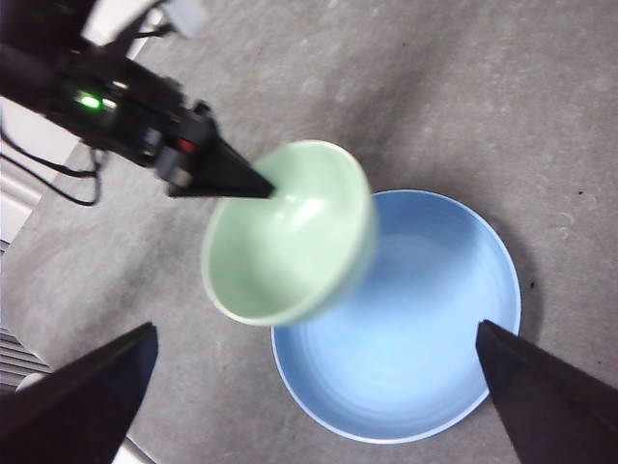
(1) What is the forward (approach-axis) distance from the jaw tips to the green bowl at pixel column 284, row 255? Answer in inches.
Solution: 8.7 in
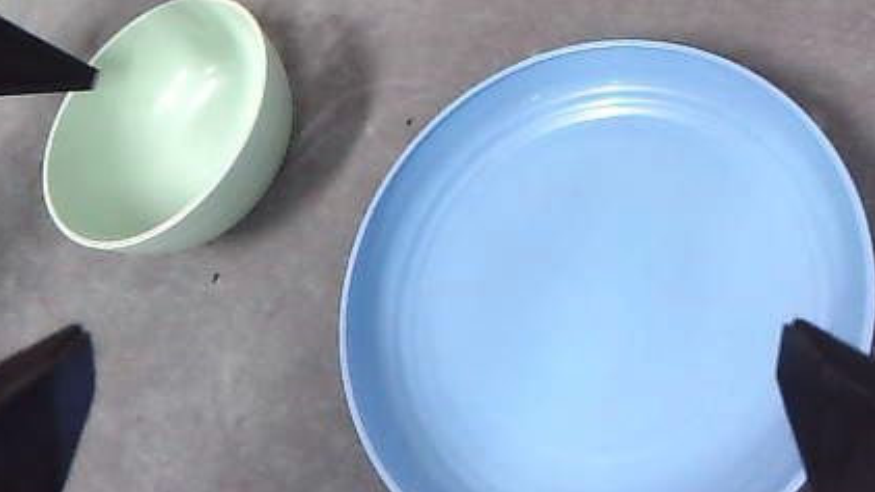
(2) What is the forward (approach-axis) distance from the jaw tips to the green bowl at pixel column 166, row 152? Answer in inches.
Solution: 14.4 in
